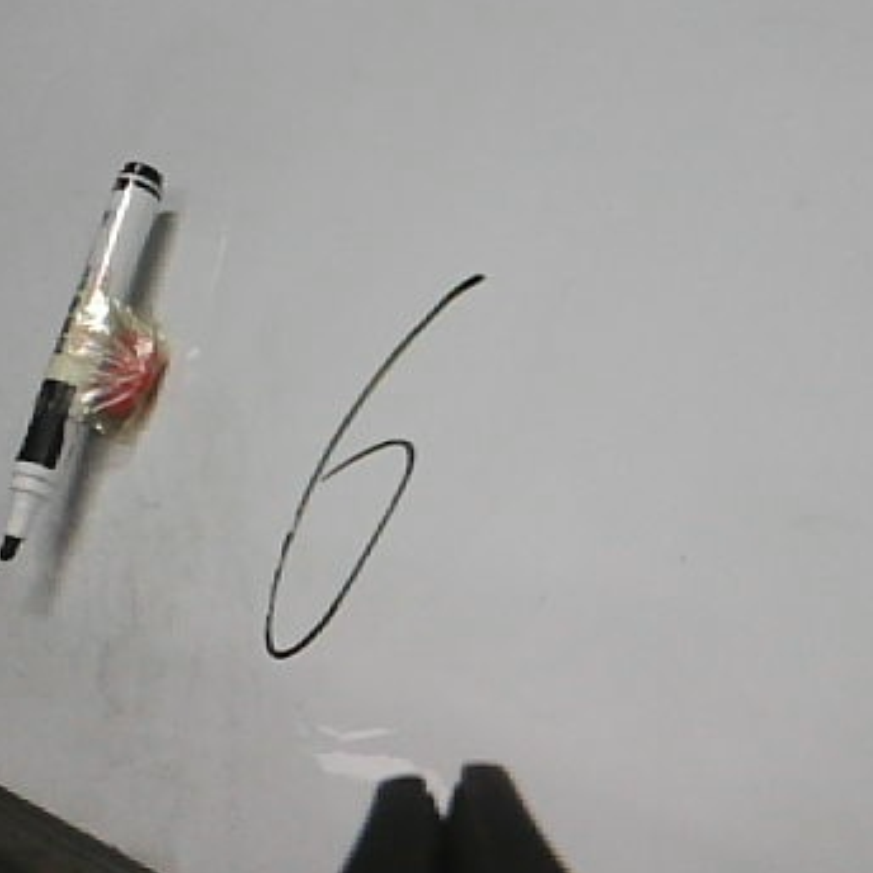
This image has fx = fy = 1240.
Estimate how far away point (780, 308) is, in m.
0.288
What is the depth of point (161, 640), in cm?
36.9
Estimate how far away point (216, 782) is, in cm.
33.9
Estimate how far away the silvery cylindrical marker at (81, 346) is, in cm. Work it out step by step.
Physical size ≈ 13.9 cm
Edge pixels: (4, 559), (148, 166)
Size in the image = √((148 − 4)² + (559 − 166)²) = 419 px
Depth = focal length × physical size / size in the image = 1240 × 13.9 / 419 = 41.1 cm
